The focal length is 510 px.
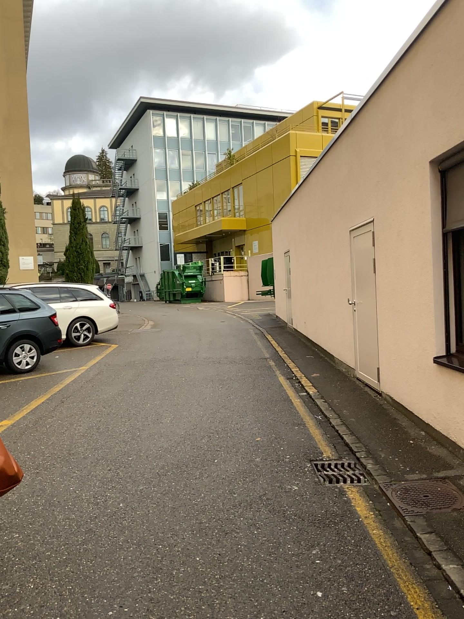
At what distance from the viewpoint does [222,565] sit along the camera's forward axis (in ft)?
9.20

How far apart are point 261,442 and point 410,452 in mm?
1309

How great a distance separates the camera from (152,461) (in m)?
4.32

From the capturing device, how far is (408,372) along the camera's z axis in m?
4.98

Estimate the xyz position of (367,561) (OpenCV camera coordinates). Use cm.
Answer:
(75, 143, 284)

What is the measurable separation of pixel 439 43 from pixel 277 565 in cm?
394

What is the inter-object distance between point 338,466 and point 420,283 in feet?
5.85

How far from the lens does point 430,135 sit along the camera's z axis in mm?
4348

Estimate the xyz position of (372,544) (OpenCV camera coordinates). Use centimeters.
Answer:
(83, 141, 301)

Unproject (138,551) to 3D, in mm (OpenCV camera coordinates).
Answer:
(-536, 1428, 2953)

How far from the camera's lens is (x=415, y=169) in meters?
4.64

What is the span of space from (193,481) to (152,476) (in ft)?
1.12

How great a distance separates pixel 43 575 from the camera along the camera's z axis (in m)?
2.74

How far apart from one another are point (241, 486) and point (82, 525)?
1.17 meters

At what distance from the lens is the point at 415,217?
4652 millimetres

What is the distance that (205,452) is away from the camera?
453 centimetres

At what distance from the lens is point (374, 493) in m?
3.65
